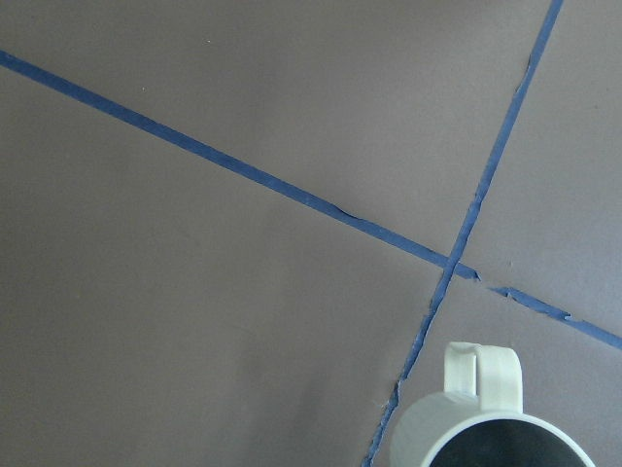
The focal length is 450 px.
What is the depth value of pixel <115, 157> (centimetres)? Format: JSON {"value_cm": 33.5}
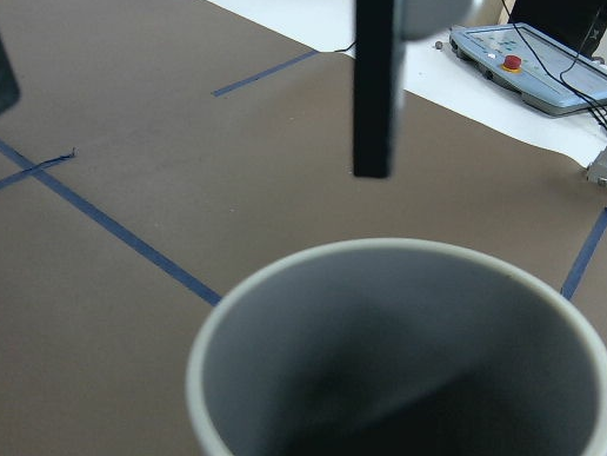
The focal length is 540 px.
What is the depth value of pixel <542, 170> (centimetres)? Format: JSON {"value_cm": 55.8}
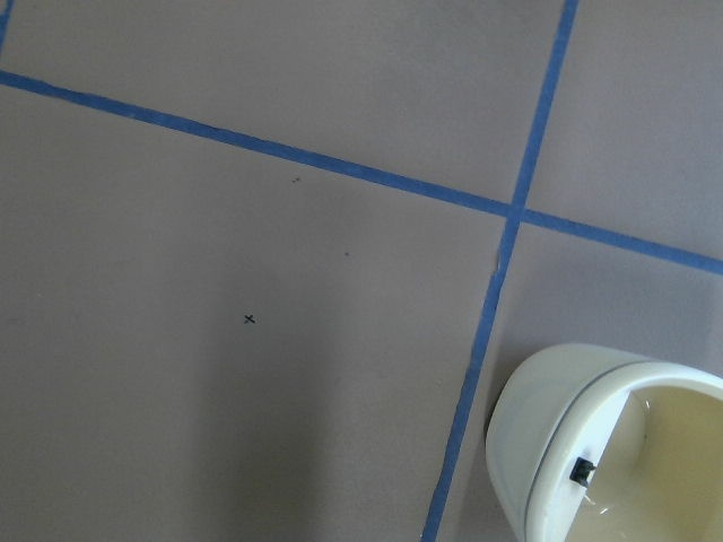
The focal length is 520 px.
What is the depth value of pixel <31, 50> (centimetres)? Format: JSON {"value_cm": 38.7}
